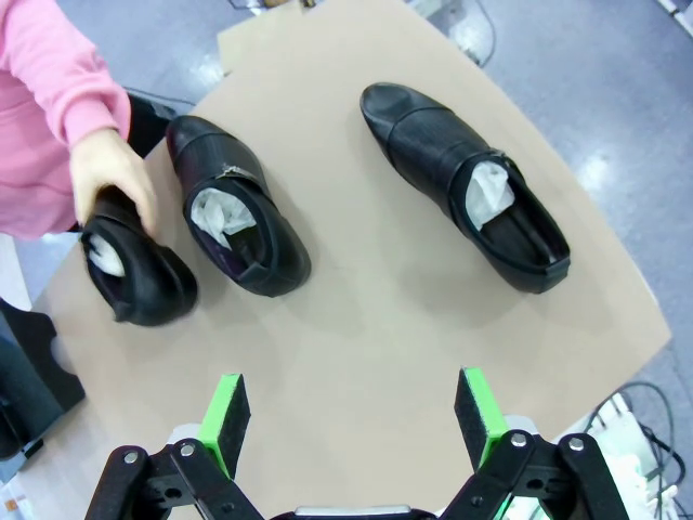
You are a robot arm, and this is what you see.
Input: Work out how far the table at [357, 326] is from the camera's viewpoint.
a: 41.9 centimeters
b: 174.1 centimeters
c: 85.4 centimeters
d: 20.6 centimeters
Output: a
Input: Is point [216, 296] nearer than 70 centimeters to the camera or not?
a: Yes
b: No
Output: a
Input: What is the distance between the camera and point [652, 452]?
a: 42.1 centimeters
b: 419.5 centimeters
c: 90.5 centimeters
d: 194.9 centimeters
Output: a
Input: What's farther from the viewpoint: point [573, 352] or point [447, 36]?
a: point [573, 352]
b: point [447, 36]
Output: b
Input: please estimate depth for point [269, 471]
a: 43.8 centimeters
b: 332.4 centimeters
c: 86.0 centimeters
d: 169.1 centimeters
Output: a
